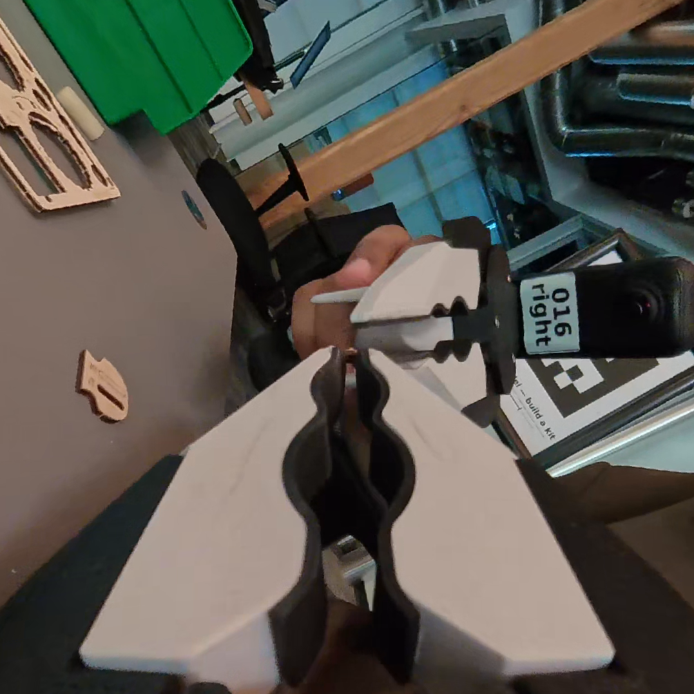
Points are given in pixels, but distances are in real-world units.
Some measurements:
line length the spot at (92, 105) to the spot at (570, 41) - 287.6 centimeters
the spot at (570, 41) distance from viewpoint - 268.0 centimeters
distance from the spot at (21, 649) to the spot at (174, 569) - 1.9 centimeters
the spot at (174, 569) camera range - 7.2 centimeters
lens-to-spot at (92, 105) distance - 35.7 centimeters
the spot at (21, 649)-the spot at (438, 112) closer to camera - The spot at (21, 649)
